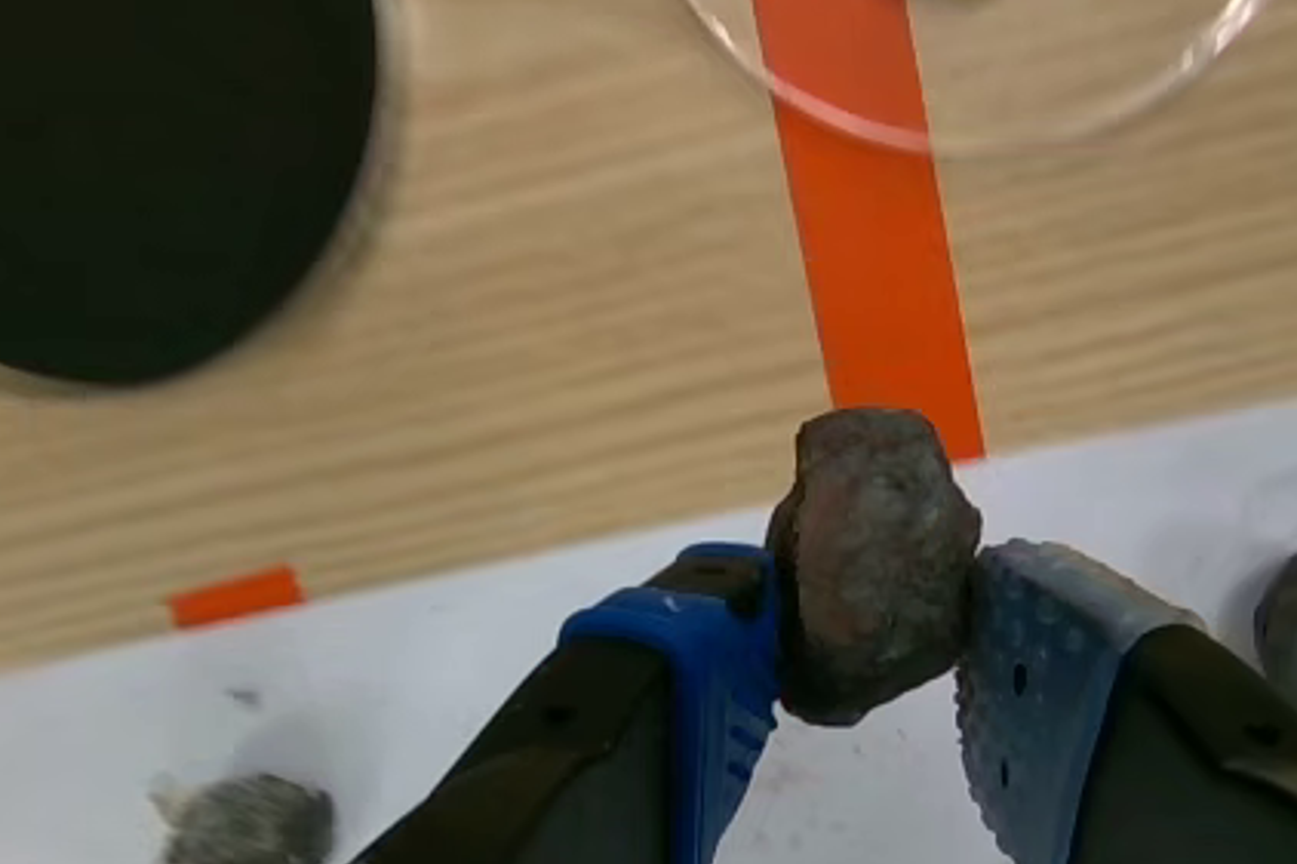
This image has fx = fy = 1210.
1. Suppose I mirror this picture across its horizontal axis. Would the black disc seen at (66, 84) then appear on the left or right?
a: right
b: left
b
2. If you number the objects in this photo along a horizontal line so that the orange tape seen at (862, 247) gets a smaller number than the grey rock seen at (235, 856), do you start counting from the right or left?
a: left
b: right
b
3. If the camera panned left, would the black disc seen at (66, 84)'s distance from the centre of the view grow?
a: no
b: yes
a
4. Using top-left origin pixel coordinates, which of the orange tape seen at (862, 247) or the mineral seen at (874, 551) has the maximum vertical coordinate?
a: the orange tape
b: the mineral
b
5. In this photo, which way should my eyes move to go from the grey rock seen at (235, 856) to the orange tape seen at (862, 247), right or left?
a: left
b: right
b
